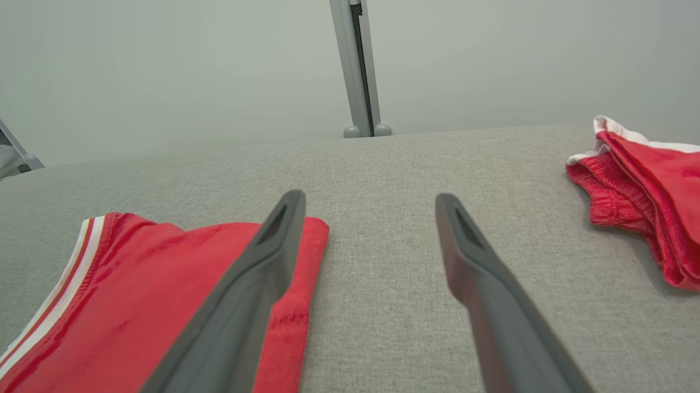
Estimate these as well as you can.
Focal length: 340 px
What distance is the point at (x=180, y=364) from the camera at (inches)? 2.4 in
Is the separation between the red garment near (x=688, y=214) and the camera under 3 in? no
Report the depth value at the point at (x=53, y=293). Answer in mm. 257 mm
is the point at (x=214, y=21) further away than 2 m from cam no
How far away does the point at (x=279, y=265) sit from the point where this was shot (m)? 0.084 m
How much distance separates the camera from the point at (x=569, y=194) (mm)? 283 mm
